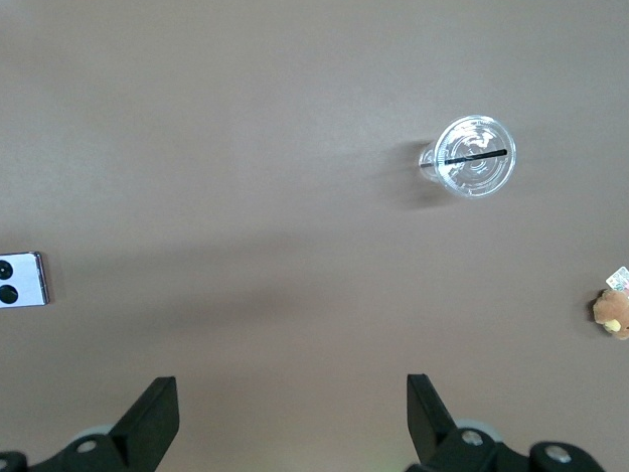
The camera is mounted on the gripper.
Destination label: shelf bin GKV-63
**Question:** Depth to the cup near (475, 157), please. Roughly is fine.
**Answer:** 18 inches

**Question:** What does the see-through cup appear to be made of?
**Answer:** Clear plastic

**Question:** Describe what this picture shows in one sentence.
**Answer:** A two-fingered black gripper is over a plain greyish-beige surface holding a clear lidded cup with a black straw, part of a phone at the left edge, and a small brown plush-like item with a tag at the right edge.

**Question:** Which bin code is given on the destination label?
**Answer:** The bin code is GKV-63.

